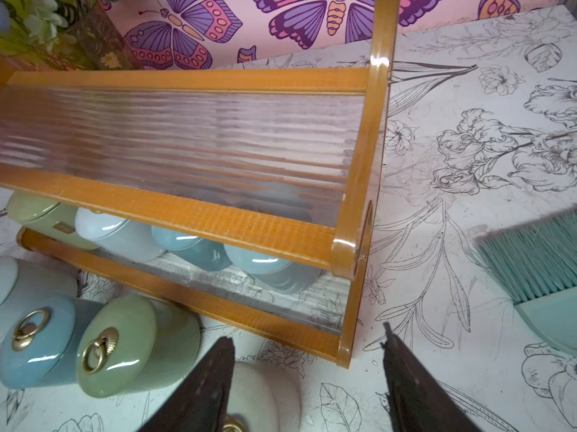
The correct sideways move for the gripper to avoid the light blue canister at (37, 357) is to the right.
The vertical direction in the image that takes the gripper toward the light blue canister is down.
